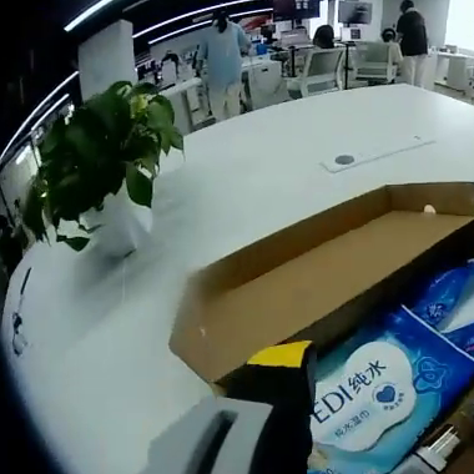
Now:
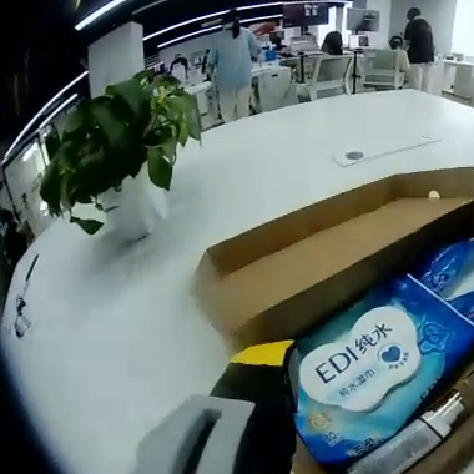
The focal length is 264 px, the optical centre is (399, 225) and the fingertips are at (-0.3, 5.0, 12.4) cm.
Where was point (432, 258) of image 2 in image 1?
[428, 285]
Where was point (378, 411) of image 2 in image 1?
[374, 449]
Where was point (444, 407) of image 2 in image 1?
[439, 441]
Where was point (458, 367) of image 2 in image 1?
[454, 402]
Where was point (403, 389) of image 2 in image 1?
[399, 429]
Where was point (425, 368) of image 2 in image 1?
[421, 408]
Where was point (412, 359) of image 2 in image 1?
[408, 399]
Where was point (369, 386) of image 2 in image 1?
[365, 426]
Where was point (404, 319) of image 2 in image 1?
[399, 355]
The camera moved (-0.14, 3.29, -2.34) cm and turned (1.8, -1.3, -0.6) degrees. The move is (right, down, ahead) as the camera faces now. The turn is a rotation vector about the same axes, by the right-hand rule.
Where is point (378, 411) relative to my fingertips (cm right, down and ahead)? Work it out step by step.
Match in image 1: (374, 449)
Lens distortion: too large to triangulate
Depth by eye ≈ 16.2 cm
Right of the camera ≈ -1.6 cm
Down from the camera ≈ 13.9 cm
Offset = (right, down, depth) - fingertips = (-1.6, 13.9, 16.2) - (-0.3, 5.0, 12.4) = (-1.3, 8.9, 3.8) cm
Would closing now pinch that exact spot? no
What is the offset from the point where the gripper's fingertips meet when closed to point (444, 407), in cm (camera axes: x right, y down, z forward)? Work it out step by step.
Match in image 1: (439, 441)
Lens distortion: too large to triangulate
Depth by eye ≈ 17.6 cm
Right of the camera ≈ 3.7 cm
Down from the camera ≈ 14.8 cm
Offset = (right, down, depth) - fingertips = (3.7, 14.8, 17.6) - (-0.3, 5.0, 12.4) = (4.0, 9.8, 5.2) cm
Would closing now pinch that exact spot? no
